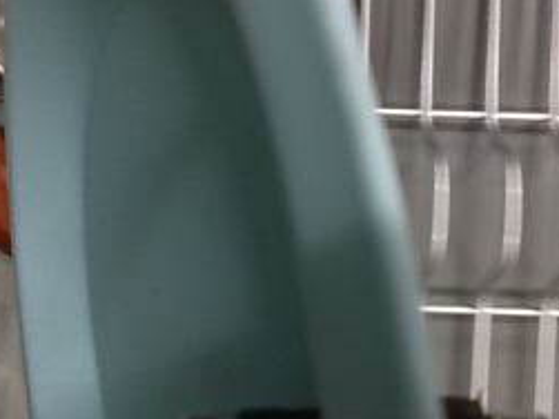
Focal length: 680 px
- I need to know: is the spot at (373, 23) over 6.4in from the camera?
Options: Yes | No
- Yes
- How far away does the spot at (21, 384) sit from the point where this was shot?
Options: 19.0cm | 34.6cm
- 34.6cm
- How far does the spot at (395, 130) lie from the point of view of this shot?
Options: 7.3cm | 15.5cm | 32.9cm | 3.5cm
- 32.9cm
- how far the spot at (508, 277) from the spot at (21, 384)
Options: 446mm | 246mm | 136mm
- 246mm
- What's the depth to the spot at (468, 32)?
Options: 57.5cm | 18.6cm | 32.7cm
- 32.7cm
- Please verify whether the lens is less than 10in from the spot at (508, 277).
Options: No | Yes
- No
